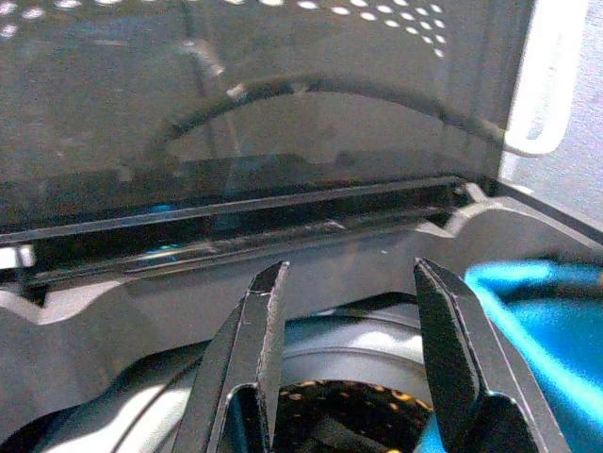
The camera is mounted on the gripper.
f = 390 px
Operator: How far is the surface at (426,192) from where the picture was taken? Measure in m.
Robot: 0.315
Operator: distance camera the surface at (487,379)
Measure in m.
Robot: 0.065
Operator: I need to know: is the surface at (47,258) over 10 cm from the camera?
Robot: Yes
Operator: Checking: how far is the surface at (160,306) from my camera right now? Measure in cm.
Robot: 25.1
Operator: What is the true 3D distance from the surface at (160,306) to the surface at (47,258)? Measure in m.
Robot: 0.071
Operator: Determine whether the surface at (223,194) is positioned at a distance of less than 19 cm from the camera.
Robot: No
